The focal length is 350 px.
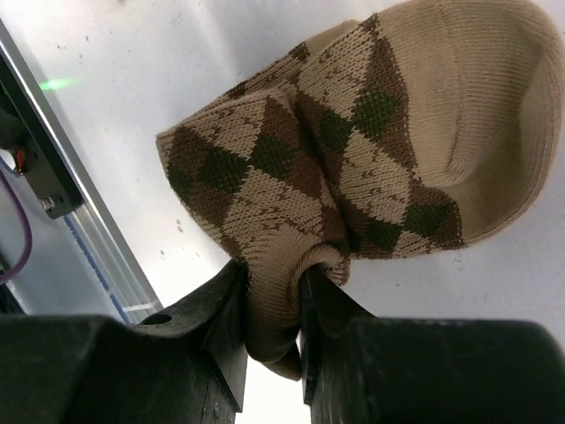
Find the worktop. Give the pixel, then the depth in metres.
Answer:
(177, 71), 0.164 metres

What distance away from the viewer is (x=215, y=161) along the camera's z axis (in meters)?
0.107

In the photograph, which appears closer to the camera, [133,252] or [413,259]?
[413,259]

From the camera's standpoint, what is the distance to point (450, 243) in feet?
0.370

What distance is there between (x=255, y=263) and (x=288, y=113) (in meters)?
0.048

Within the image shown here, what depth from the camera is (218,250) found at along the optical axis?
206 millimetres

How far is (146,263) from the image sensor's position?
270 millimetres

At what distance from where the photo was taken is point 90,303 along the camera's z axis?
1.262 ft

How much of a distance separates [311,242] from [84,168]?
23.0 centimetres

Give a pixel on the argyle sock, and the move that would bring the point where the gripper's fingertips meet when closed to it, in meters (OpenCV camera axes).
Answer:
(353, 150), offset (0.025, -0.037, -0.042)

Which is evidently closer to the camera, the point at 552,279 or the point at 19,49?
the point at 552,279

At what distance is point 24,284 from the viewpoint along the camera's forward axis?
547 millimetres

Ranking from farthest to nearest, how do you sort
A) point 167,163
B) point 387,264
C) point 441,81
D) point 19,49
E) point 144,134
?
point 19,49 > point 144,134 > point 387,264 > point 167,163 > point 441,81

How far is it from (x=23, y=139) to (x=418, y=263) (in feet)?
1.030

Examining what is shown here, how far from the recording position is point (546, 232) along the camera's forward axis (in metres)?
0.103

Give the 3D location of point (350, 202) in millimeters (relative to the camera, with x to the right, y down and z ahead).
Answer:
(20, -3, 116)

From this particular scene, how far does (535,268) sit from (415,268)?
39mm

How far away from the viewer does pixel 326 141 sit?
0.361 feet

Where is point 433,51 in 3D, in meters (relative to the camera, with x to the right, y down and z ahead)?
(0.038, -0.042, 0.091)
